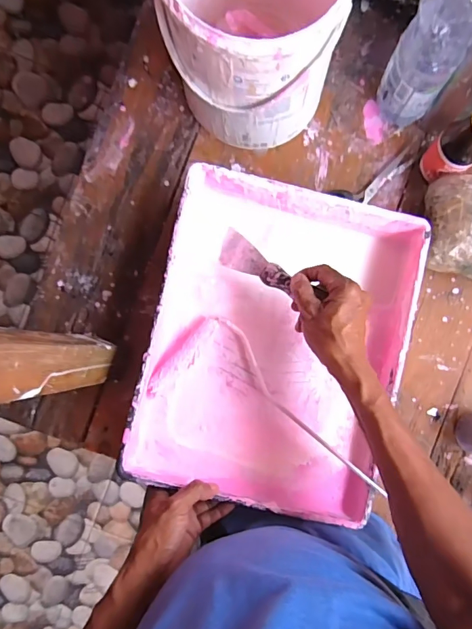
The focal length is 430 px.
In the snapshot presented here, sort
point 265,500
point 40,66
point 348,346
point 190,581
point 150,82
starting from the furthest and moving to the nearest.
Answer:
point 40,66, point 150,82, point 265,500, point 348,346, point 190,581

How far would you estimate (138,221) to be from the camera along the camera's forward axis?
1.920 feet

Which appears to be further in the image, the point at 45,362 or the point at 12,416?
the point at 12,416

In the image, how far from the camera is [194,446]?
47.2 centimetres

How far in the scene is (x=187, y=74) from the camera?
0.496m

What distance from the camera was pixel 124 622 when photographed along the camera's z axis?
34.6 centimetres

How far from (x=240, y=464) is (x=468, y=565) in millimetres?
249

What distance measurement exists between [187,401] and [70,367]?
0.135 meters

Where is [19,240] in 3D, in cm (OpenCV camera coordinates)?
(-62.0, -19.3, 137.0)

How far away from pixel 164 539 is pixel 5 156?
4.387 feet

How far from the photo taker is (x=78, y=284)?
58.3 cm

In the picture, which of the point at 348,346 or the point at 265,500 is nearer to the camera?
the point at 348,346

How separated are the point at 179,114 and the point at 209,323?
11.20 inches

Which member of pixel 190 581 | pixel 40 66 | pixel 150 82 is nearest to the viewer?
pixel 190 581

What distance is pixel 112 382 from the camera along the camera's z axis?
0.563 metres

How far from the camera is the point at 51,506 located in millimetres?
1272

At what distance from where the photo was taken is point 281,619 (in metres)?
0.256

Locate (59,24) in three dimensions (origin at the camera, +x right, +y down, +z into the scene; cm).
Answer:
(-48.6, -80.0, 140.6)

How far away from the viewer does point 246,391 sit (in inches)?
19.42

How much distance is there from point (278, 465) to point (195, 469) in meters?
0.094

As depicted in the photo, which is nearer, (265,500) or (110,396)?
(265,500)

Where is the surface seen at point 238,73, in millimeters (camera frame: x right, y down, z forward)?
(7, -221, 442)

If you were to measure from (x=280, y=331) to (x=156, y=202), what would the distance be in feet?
0.767
